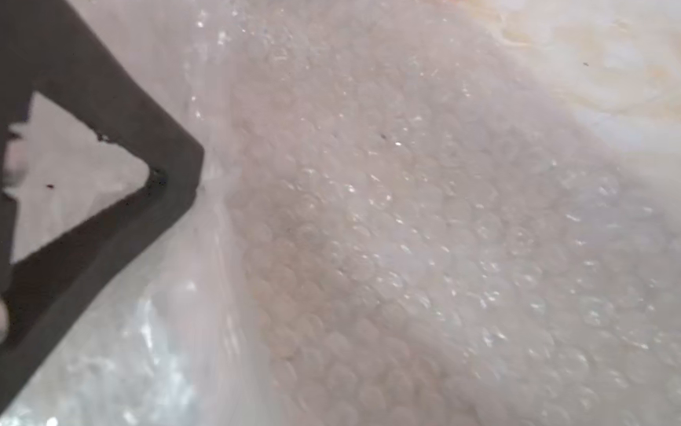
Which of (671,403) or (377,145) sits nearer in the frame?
(671,403)

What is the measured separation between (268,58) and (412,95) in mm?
66

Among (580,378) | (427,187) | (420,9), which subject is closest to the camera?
(580,378)

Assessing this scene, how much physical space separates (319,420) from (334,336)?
1.05 inches

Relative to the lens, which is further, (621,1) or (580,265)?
(621,1)

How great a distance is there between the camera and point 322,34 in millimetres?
257

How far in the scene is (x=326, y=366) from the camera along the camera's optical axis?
7.41 inches

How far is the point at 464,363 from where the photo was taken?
19.7cm

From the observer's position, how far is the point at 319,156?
22.5 centimetres

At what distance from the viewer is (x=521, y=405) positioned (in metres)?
0.195

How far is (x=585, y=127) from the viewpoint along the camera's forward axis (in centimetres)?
25.2

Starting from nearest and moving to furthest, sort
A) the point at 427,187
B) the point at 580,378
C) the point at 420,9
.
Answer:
1. the point at 580,378
2. the point at 427,187
3. the point at 420,9

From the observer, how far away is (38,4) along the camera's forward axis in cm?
6.2

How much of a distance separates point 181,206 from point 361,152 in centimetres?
11.8

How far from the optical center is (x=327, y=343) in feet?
0.628

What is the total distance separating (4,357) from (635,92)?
26.7cm

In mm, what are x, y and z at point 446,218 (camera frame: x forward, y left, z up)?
(222, -37, -1)

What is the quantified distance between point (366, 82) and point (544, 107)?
0.073 m

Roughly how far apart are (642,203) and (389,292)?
103mm

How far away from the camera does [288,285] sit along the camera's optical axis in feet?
0.651

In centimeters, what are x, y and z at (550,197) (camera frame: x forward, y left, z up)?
(23.3, -7.6, 0.6)

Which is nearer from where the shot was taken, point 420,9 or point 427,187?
point 427,187

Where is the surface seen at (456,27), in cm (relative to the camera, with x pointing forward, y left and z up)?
(27.1, -5.1, 8.2)
